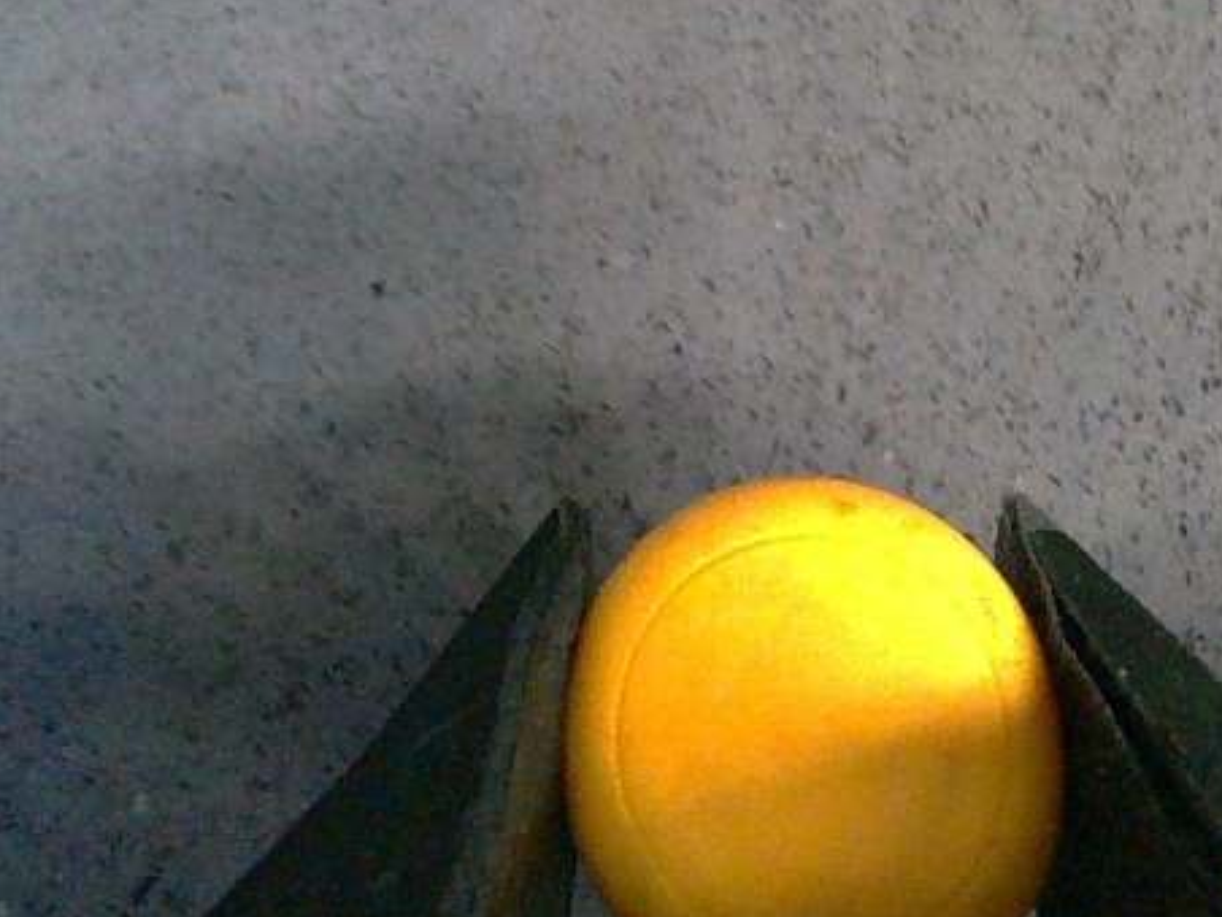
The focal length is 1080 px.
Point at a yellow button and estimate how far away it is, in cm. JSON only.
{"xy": [812, 737], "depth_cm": 7.7}
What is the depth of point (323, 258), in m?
0.204
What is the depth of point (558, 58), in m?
0.227
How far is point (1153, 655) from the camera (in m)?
0.077
